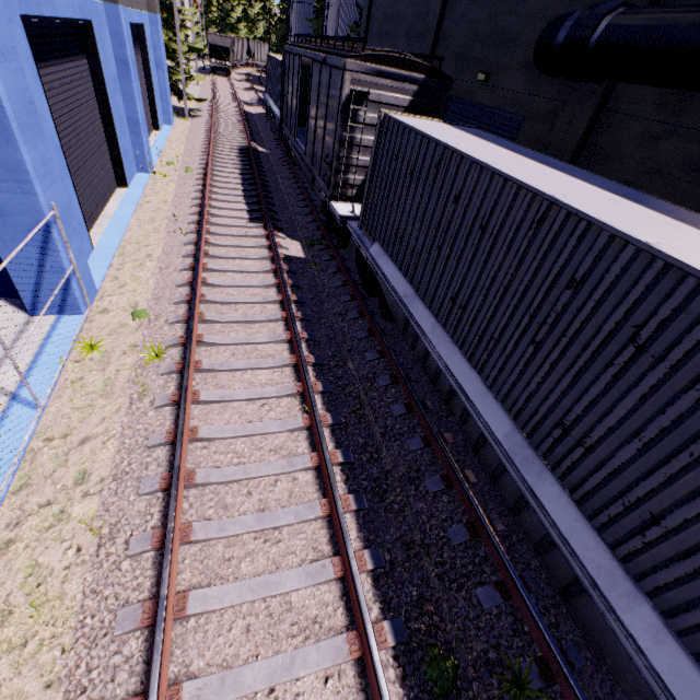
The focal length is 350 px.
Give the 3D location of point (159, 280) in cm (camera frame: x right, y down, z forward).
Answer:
(-476, -173, 873)

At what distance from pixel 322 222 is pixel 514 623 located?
11.9 metres

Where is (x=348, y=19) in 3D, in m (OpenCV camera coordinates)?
(-0.13, -25.30, 26.77)

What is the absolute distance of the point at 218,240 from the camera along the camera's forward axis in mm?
10781

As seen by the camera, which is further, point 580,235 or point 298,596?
point 298,596

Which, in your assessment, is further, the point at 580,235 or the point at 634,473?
the point at 580,235

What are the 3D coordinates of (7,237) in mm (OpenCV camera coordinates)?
(-5920, -1936, 6043)

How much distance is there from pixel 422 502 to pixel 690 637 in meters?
3.03

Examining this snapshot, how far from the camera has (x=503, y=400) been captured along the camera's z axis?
183 inches

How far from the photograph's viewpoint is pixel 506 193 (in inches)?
174

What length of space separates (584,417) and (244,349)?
5.91 metres

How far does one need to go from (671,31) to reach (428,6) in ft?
41.4

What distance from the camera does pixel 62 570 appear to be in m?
4.03

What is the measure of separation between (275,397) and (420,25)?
17.3 meters

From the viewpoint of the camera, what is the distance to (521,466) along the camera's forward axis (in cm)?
417

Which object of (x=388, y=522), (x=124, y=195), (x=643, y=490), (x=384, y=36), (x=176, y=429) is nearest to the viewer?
(x=643, y=490)

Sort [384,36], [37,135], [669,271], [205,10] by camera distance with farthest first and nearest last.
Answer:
1. [205,10]
2. [384,36]
3. [37,135]
4. [669,271]

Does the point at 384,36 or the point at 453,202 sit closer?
the point at 453,202

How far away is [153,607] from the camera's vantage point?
12.2 ft

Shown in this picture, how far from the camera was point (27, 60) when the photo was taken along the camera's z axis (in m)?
6.55

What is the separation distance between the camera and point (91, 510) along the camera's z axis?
15.0 ft

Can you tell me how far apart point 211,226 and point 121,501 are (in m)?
9.17

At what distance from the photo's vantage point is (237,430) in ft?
18.6
